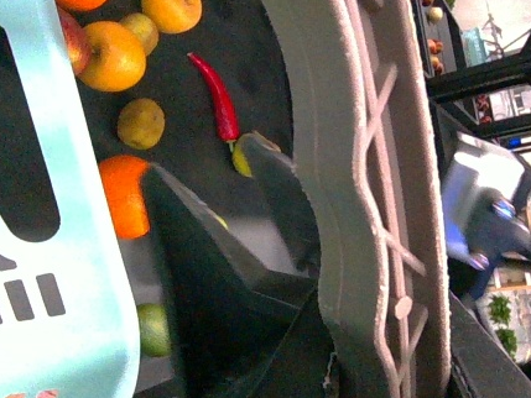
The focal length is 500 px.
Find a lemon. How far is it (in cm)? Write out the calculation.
Pixel: (140, 121)
Endpoints: (141, 99), (141, 148)
Size in pixels = 148 - 99 = 49 px
True size ~ 6.1 cm
Depth = focal length * true size / size in pixels = 500 * 6.1 / 49 = 62.2 cm
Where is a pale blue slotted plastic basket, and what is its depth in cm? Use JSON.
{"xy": [79, 351], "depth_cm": 24.3}
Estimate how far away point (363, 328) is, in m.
0.063
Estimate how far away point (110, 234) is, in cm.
22.9
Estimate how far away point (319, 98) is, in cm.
6.2
